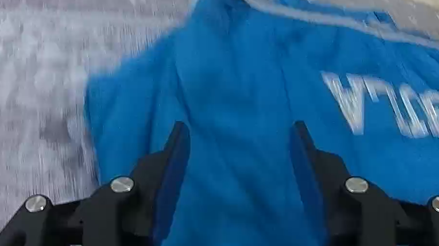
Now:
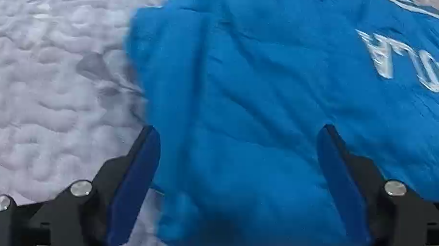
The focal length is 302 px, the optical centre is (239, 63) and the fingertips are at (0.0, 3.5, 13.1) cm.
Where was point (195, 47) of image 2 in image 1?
[142, 118]
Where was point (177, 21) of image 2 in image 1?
[127, 89]
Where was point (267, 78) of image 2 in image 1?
[217, 148]
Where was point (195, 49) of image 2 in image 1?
[142, 121]
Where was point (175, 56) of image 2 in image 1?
[126, 128]
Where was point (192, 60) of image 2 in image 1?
[144, 130]
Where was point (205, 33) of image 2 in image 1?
[153, 101]
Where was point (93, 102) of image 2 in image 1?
[56, 169]
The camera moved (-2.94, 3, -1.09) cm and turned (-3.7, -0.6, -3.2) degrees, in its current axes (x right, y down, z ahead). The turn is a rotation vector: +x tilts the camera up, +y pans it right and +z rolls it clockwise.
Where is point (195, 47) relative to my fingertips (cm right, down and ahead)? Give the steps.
In image 1: (142, 118)
Lens distortion: too large to triangulate
Depth ≈ 18.7 cm
Right of the camera = (x - centre x) × depth / focal length = (195 - 239) × 18.7 / 302 = -2.7 cm
Down from the camera = (y - centre y) × depth / focal length = (47 - 63) × 18.7 / 302 = -1.0 cm
Offset = (right, down, depth) - fingertips = (-2.7, -1.0, 18.7) - (0.0, 3.5, 13.1) = (-2.7, -4.5, 5.6) cm
Between the fingers? no
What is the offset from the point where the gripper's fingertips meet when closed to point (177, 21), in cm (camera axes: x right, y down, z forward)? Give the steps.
In image 1: (127, 89)
Lens distortion: too large to triangulate
Depth ≈ 19.8 cm
Right of the camera = (x - centre x) × depth / focal length = (177 - 239) × 19.8 / 302 = -4.1 cm
Down from the camera = (y - centre y) × depth / focal length = (21 - 63) × 19.8 / 302 = -2.8 cm
Offset = (right, down, depth) - fingertips = (-4.1, -2.8, 19.8) - (0.0, 3.5, 13.1) = (-4.1, -6.3, 6.7) cm
Between the fingers? no
